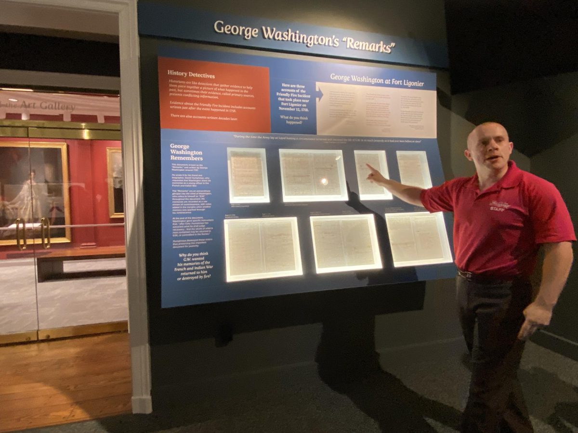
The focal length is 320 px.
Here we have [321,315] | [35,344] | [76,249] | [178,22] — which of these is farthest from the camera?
[76,249]

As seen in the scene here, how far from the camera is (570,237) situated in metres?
1.31

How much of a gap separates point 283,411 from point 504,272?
1.51 meters

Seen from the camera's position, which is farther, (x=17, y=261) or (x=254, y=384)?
(x=17, y=261)

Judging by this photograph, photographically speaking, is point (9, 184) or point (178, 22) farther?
point (9, 184)

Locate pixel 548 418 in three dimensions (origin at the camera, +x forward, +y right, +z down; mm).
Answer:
(1914, 1540, 1202)

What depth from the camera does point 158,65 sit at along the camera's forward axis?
6.14ft

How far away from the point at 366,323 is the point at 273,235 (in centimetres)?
107

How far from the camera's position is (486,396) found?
4.79 ft

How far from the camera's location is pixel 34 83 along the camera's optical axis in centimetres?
280

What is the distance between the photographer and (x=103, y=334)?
3441 millimetres

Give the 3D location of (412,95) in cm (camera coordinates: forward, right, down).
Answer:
(236, 90, -89)

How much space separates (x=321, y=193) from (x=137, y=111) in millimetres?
1229

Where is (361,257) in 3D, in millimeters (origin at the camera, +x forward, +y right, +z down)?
(2135, 483, 269)

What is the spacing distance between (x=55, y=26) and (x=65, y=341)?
2.90m

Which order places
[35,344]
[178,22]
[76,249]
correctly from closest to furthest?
1. [178,22]
2. [35,344]
3. [76,249]

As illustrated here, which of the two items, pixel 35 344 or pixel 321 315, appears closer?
pixel 321 315

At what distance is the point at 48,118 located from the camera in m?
3.62

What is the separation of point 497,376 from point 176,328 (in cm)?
179

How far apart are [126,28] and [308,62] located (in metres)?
1.12

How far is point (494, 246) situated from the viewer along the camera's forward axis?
1446mm

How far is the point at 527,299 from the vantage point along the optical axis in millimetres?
1449

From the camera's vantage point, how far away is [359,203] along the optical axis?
2180mm
